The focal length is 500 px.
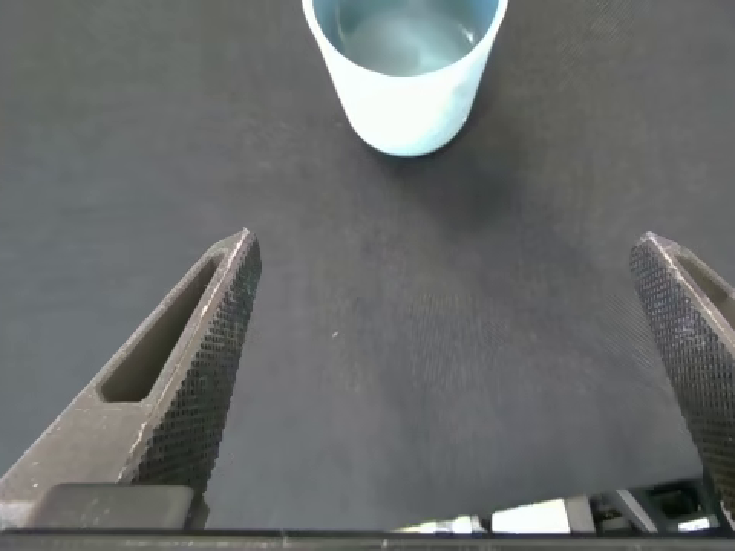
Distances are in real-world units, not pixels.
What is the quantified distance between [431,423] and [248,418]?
0.305ft

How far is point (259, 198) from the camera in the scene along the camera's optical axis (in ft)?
0.879

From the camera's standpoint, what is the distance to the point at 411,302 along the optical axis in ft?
0.837

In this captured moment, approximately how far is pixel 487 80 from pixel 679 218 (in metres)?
0.124

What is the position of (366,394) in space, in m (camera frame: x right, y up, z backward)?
(0.000, -0.060, -0.253)

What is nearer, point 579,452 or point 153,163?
point 579,452

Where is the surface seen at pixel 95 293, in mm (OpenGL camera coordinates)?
(-144, -9, -272)

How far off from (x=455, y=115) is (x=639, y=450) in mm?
187

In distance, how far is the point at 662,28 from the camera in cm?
25.5

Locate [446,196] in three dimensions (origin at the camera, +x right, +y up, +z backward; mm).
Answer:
(42, 42, -258)

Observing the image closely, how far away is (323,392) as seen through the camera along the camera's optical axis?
0.255m

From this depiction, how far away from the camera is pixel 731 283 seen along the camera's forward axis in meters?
0.240

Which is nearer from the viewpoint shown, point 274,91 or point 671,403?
point 671,403

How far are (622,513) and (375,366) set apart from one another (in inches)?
5.71

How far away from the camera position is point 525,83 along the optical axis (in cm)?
26.0

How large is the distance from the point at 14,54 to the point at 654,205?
0.363 metres

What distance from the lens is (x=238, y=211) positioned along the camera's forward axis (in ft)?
0.880

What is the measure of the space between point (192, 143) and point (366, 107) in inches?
4.89

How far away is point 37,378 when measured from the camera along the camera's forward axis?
10.66 inches

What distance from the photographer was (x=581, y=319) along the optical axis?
246mm
